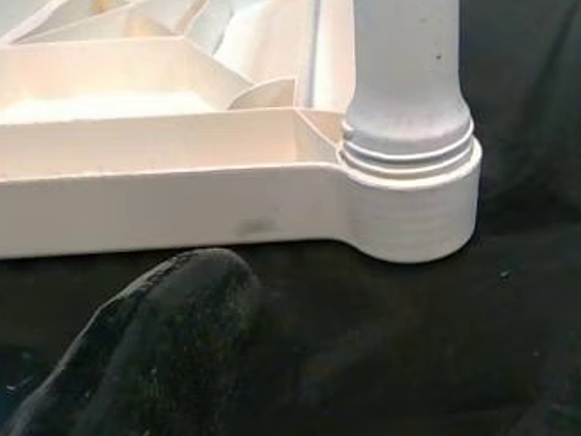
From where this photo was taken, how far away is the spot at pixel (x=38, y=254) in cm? 25.8cm
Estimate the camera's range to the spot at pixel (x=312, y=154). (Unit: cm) 25.5cm
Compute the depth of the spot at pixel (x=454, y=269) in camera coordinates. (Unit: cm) 23.8cm
